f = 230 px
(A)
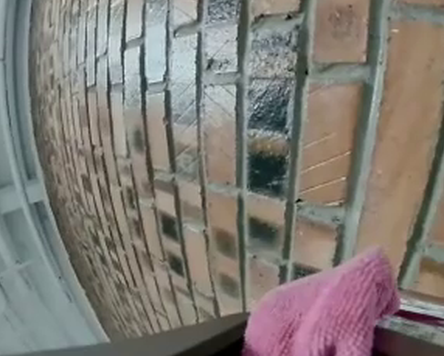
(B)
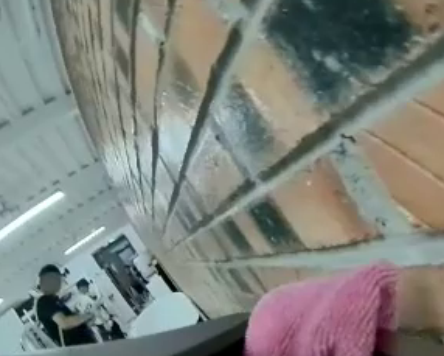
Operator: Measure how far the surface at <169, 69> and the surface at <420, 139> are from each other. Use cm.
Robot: Roughly 17.5 cm in a straight line.
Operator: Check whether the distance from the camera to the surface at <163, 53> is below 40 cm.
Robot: yes
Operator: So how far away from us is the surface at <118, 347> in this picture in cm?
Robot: Estimated at 6.4 cm.
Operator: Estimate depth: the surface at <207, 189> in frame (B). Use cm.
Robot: 23.5 cm or so.
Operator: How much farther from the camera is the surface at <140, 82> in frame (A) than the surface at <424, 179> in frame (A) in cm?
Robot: About 21.2 cm.
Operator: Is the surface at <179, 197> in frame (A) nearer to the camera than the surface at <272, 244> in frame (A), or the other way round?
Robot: It's the surface at <272, 244> in frame (A).
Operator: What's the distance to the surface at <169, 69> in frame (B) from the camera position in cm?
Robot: About 18.0 cm.
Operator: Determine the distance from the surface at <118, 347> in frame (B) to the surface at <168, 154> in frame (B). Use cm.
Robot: I'd say 23.9 cm.
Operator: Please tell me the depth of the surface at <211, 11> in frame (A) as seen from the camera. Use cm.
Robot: Depth: 23.5 cm.
